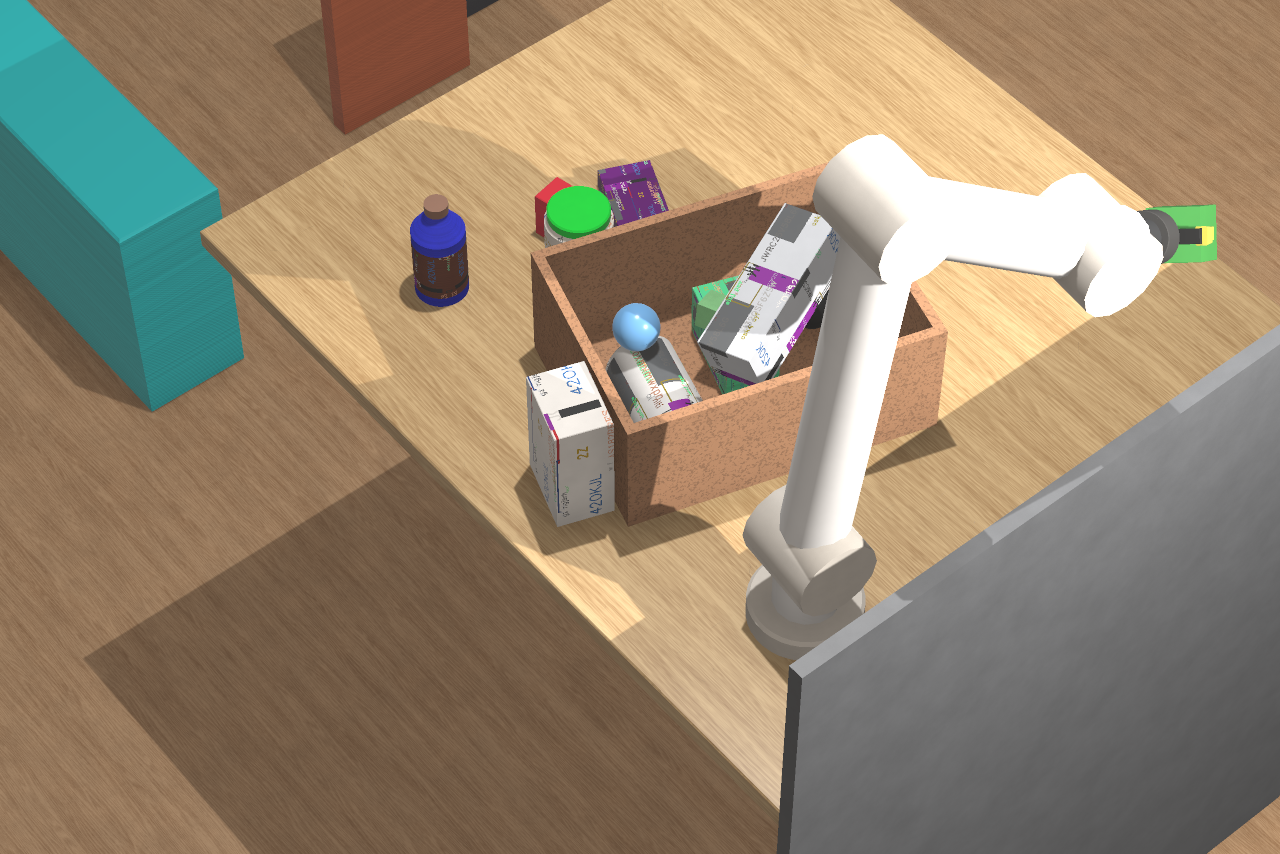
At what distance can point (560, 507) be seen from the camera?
11.523 ft

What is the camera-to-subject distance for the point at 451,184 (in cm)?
388.8

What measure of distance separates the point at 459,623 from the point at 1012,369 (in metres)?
1.192

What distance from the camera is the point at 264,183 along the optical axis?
16.876ft

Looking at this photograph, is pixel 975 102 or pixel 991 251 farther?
pixel 975 102

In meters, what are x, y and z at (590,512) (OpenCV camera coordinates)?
(-0.058, 0.100, 3.540)

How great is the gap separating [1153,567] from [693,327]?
63.7 centimetres

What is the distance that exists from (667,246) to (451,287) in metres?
0.280

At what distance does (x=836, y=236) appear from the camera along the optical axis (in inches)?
139.56

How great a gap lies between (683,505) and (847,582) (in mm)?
284

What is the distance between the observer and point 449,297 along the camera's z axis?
374.6 centimetres

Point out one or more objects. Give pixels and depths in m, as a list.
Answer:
- bottle (439, 254): 3.682 m

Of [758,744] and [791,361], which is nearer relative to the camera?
[758,744]

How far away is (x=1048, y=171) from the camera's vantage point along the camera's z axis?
3.903 meters

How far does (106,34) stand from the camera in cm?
537.4

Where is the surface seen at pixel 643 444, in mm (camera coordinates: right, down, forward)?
(4, 20, 3433)

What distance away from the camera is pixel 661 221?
361.5cm
